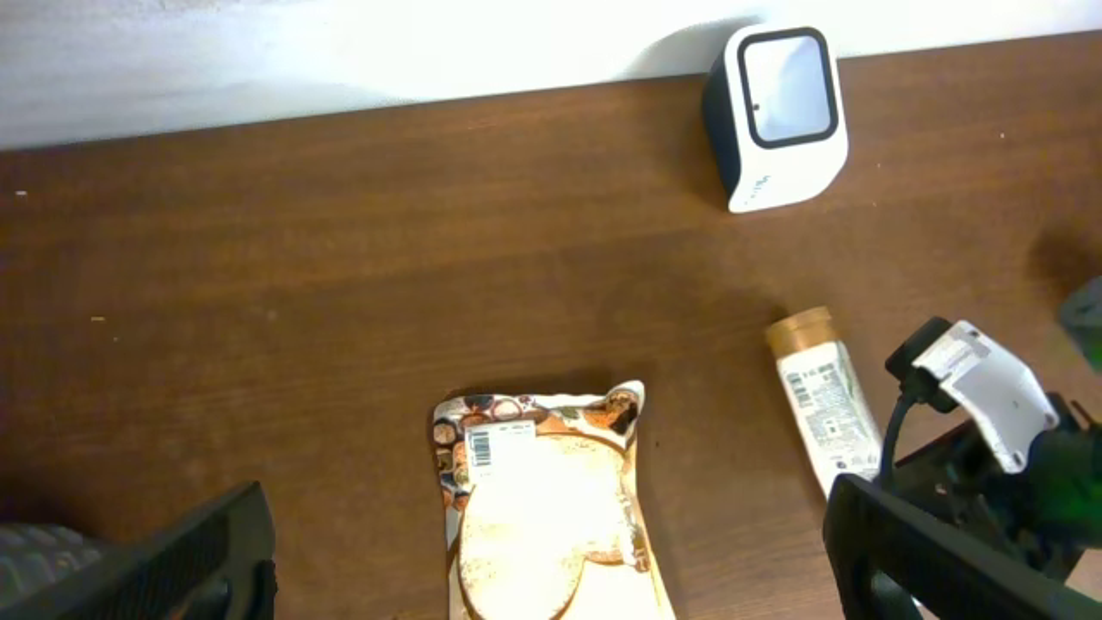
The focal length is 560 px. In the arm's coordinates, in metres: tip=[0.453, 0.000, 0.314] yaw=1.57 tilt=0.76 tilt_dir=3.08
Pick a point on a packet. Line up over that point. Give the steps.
Packet: at (544, 531)
Going straight down, the gripper lands at: (526, 490)
Offset right in the image ~ 0.013 m
Offset up in the image ~ -0.027 m
Image right, in the arm's axes = (cos(yaw), sin(yaw)) = (cos(1.57), sin(1.57)) = (0.001, 1.000)
Image up, in the arm's axes = (-sin(yaw), cos(yaw)) = (-1.000, 0.001)
Move = offset right * image right + offset up * image up = 0.013 * (0.001, 1.000) + (-0.027) * (-1.000, 0.001) = (0.027, 0.013) m
New position = tip + move = (0.453, 0.000) + (0.027, 0.013) = (0.480, 0.013) m
Distance to move = sqrt(0.027**2 + 0.013**2) = 0.030 m
Lined up to begin with (within 0.02 m)? 0.030 >= 0.02, so no
